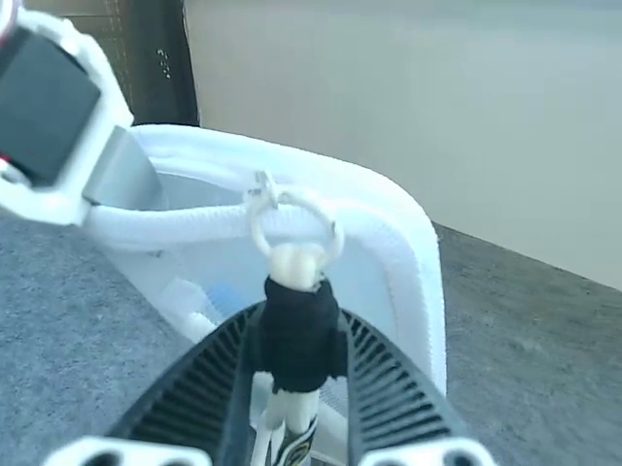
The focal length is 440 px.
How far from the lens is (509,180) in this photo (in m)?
0.42

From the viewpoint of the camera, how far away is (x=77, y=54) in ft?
0.41

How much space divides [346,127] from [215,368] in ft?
1.48

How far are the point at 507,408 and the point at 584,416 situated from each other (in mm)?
49

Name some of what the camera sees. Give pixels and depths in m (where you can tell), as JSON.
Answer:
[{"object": "pouch", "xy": [397, 234]}, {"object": "white ring", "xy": [292, 221]}, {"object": "pale wall", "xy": [437, 96], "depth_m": 0.428}]

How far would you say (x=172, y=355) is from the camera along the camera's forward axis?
12.72 inches

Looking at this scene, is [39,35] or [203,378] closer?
[203,378]

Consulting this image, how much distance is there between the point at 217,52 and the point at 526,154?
425mm

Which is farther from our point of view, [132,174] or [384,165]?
[384,165]

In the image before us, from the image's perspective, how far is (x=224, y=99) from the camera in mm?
634

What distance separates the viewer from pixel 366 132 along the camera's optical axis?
500 mm

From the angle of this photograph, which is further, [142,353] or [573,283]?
[573,283]

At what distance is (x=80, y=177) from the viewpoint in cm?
13.9

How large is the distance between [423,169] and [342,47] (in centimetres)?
15.8

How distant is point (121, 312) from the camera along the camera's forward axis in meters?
0.36

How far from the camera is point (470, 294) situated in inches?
15.14

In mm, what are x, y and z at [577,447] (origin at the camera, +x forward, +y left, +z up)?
(270, -158, -132)

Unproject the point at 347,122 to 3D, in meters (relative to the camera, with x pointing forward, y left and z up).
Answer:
(0.512, -0.029, 0.129)
